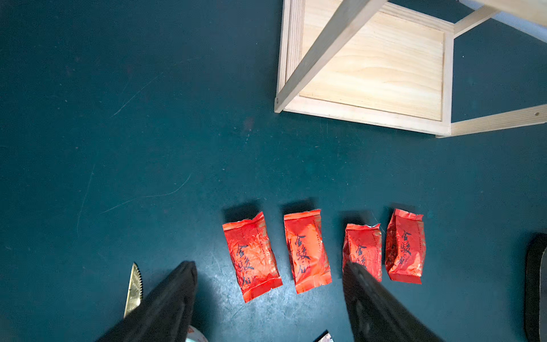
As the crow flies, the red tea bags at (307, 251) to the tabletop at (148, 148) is 24.3 centimeters.
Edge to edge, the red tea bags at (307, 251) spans 5.0 centimeters.
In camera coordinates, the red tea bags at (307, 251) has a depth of 26.1 centimeters.
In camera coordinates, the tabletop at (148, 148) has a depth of 24.1 centimeters.
